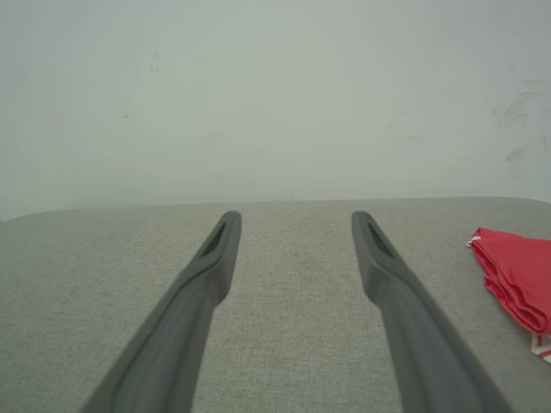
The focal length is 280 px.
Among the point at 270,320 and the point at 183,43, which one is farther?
the point at 183,43

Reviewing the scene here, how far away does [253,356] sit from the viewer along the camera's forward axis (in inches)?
9.14

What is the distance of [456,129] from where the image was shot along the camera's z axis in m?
0.542

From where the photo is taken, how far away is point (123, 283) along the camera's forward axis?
0.338 m

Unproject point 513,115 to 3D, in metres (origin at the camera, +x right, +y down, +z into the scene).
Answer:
(0.463, -0.179, 0.507)

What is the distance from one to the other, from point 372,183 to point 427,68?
0.251 m

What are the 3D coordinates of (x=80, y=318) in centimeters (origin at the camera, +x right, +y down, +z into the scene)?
(-20.0, 11.5, 29.7)

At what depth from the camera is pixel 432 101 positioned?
530 millimetres

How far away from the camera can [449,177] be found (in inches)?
23.03

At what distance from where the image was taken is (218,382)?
218 millimetres

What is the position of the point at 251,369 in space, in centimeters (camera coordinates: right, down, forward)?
(-1.9, 12.8, 22.3)

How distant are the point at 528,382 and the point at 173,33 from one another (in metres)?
0.736

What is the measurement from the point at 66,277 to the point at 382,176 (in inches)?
22.97

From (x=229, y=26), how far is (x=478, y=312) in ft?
2.008

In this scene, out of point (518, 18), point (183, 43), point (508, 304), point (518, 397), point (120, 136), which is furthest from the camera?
point (120, 136)

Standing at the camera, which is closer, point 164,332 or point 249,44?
point 164,332

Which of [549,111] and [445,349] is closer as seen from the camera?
[445,349]

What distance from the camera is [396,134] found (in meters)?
0.571

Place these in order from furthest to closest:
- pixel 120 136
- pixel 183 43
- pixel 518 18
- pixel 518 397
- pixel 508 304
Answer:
pixel 120 136, pixel 183 43, pixel 518 18, pixel 508 304, pixel 518 397

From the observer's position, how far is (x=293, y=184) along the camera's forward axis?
2.195 feet

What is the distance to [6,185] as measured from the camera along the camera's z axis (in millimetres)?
876

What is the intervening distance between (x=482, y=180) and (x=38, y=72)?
1.056 metres

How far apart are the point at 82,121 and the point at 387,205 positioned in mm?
743
